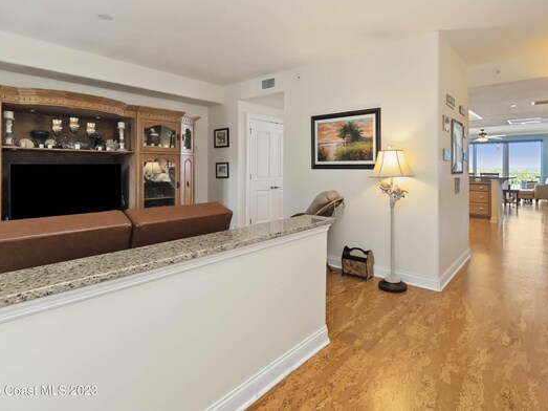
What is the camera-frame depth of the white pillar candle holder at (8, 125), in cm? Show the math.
Edges: (8, 110), (9, 145)
Real size parallel to the image plane ≈ 37.3 cm
Size in the image = sqrt((9 - 8)^2 + (145 - 110)^2) = 35 px
Focal length ≈ 320 px
Distance from the camera = focal length * real size / size in the image = 320 * 37.3 / 35 = 341.0 cm
